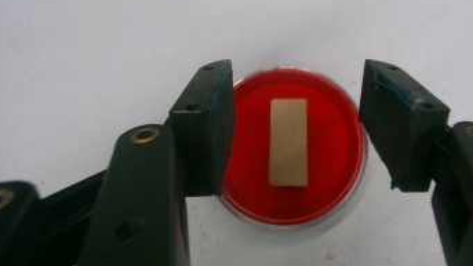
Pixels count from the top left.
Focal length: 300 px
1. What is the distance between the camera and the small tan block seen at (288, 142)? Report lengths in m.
0.121
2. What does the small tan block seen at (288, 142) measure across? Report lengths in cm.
1.4
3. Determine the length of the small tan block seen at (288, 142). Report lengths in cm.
3.6
